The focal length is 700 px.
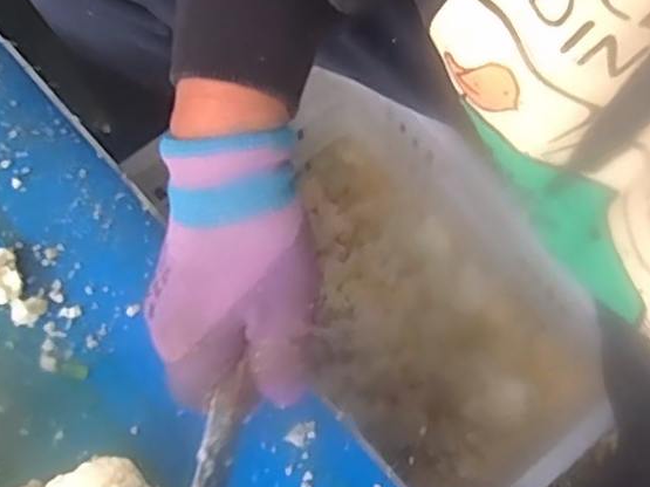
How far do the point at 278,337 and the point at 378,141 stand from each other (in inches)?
13.73

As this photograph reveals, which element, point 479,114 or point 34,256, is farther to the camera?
point 34,256

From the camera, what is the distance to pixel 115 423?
0.376 metres

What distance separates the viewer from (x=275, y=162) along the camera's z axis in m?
0.273

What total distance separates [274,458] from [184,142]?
186 mm

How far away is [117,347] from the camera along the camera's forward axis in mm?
386

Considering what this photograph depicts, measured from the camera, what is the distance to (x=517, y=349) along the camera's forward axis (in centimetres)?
58.3

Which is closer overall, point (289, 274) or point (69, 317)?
point (289, 274)

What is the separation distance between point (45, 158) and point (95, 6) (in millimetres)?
90

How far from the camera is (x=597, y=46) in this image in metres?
0.208

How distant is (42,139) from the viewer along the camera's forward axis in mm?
418

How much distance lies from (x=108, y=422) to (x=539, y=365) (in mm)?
358

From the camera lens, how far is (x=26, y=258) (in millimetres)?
397

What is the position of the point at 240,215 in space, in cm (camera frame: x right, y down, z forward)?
(-3.2, -1.0, 27.4)

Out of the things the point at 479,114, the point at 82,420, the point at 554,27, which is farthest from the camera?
the point at 82,420

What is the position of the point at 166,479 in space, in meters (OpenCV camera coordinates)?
(-0.082, 0.124, 0.366)

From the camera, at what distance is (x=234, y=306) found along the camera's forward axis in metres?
0.276

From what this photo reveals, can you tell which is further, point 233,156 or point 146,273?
point 146,273

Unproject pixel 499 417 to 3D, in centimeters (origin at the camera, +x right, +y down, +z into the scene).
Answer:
(13.0, 12.9, 50.3)

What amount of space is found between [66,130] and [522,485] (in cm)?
36.0

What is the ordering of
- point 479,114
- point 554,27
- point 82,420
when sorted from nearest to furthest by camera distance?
point 554,27
point 479,114
point 82,420

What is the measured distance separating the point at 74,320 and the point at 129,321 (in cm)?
3.0

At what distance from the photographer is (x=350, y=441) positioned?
0.379 metres
